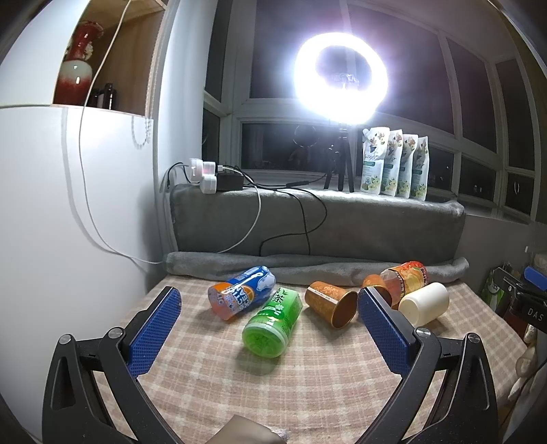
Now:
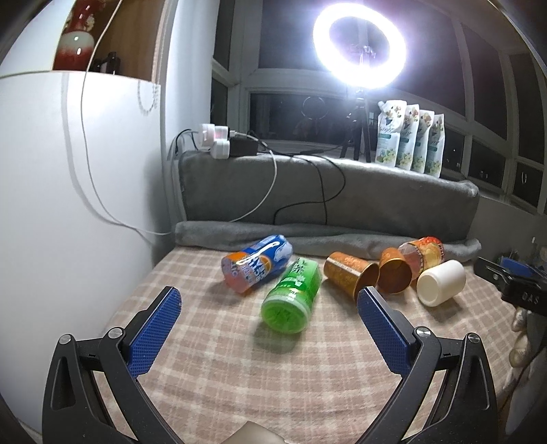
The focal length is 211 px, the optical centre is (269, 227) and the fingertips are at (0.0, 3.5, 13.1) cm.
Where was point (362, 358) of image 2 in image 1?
[339, 380]
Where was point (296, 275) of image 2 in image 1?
[275, 304]
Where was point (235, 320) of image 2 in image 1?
[219, 344]
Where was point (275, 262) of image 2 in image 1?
[258, 292]
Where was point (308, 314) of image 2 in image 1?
[286, 340]
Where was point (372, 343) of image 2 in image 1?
[349, 366]
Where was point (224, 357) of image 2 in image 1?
[208, 377]
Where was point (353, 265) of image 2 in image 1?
[331, 294]
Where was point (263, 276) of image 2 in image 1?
[246, 305]
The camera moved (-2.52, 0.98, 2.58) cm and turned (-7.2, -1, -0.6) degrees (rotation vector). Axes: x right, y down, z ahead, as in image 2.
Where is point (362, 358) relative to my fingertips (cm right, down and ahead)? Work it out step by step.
Match in image 1: (339, 380)
Lens distortion: too large to triangulate
Depth ≈ 22.1 cm
Right of the camera ≈ 12.4 cm
Down from the camera ≈ 17.6 cm
From the fingertips = (right, down, depth) − fingertips = (12.4, 17.6, 22.1) − (0.0, 3.5, 13.1) = (12.4, 14.1, 9.0) cm
Would closing now pinch that exact spot? no
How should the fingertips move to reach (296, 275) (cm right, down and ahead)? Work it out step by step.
Match in image 1: (275, 304)
Lens distortion: small
Without the rotation = (275, 304) rotated by (7.2, 1, 0.6) degrees = (278, 275)
Parallax in x = 278 − 296 = -18 px
Pixels from centre = 278 − 269 = 9 px
Depth = (focal length × move right − pixels from centre × move ahead) / parallax = (211 × (-2.52) − 9 × 2.58) / (-18) = (-531.72 − 23.22) / (-18) = -554.94 / (-18) = 30.8 cm
Right of the camera ≈ 3.9 cm
Down from the camera ≈ 7.2 cm
From the fingertips = (right, down, depth) − fingertips = (3.9, 7.2, 30.8) − (0.0, 3.5, 13.1) = (3.9, 3.7, 17.7) cm
Would closing now pinch that exact spot? no
